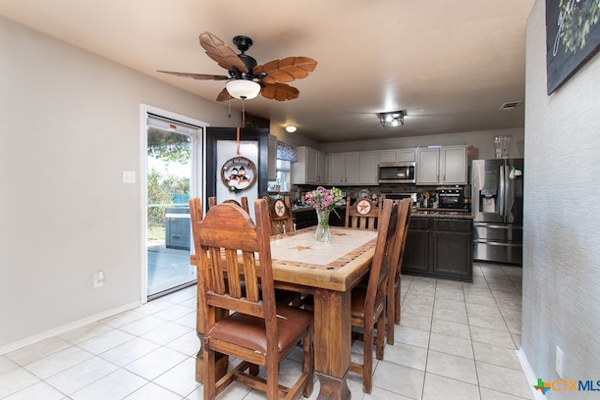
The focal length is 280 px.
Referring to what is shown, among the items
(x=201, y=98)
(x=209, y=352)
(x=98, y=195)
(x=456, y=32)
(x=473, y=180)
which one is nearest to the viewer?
(x=209, y=352)

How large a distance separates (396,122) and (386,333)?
3.25m

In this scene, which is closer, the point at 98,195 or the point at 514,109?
the point at 98,195

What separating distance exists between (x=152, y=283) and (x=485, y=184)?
522 cm

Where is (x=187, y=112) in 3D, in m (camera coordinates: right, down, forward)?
(-1.40, -1.09, 3.43)

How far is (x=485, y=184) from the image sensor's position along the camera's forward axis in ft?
15.2

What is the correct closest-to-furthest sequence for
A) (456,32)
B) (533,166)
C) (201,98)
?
(533,166), (456,32), (201,98)

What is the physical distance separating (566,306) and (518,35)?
205cm

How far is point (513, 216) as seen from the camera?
444 cm

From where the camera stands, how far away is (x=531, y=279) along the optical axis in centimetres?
176

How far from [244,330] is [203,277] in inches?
12.3

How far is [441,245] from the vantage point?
3720mm

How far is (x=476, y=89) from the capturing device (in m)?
3.27

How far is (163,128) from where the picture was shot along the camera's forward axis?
327 centimetres

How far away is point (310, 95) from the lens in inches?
139

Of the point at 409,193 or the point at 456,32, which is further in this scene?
the point at 409,193

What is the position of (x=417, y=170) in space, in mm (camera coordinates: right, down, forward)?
(2385, -607, 5543)

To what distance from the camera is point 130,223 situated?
9.32 feet

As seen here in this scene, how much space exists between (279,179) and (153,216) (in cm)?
262

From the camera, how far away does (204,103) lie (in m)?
3.67

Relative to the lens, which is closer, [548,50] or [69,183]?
[548,50]

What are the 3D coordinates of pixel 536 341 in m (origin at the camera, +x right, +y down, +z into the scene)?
(1.41, 0.85, 1.63)

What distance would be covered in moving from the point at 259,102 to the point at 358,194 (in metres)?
3.49
